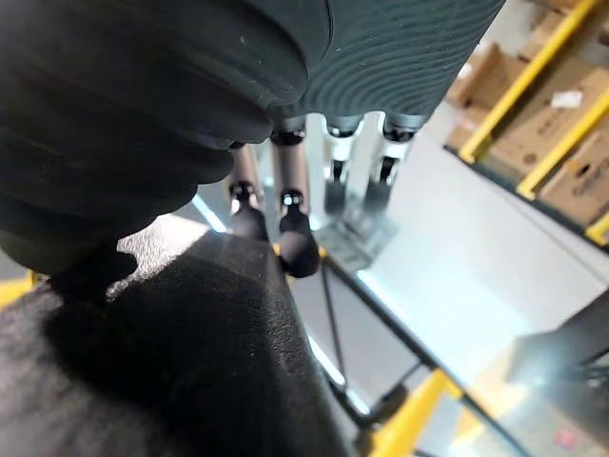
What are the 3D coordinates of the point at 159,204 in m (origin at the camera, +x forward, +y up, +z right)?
(0.067, 0.008, -0.033)

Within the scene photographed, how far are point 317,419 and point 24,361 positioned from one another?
0.078m

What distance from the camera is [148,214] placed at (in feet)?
0.224

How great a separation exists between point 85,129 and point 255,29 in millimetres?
33

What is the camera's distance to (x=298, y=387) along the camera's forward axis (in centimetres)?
6.6

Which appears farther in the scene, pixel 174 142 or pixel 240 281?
pixel 240 281

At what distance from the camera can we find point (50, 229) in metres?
0.060

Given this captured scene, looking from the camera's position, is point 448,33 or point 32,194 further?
point 448,33

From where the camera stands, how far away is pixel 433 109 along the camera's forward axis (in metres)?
0.113

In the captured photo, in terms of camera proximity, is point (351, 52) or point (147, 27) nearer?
point (147, 27)

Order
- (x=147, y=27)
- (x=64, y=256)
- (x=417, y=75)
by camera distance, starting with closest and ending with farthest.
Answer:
1. (x=147, y=27)
2. (x=64, y=256)
3. (x=417, y=75)

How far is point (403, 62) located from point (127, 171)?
0.080m

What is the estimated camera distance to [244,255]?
0.299 feet

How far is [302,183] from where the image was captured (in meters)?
0.139

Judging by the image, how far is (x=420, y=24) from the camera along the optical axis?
7.3cm

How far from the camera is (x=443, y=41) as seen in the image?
0.081m

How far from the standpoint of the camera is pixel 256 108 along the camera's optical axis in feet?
0.219

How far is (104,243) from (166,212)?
0.62 inches

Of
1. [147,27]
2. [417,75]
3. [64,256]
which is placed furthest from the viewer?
[417,75]

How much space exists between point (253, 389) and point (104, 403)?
3.3 centimetres

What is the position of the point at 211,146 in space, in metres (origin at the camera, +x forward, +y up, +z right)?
(0.065, 0.021, -0.020)

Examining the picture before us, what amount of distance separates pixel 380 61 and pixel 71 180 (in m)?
0.081

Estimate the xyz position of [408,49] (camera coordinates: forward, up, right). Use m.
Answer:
(0.079, 0.053, 0.030)
